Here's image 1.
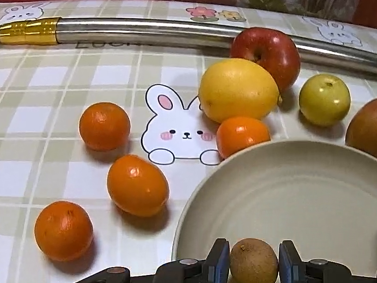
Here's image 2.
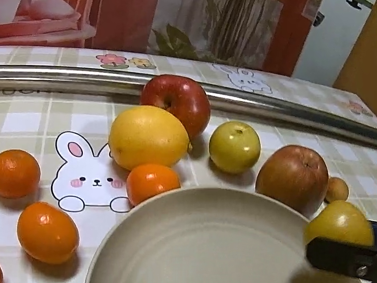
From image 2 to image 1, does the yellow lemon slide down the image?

no

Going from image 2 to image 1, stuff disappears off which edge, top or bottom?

top

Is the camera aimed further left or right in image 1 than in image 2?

left

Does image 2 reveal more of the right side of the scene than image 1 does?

yes

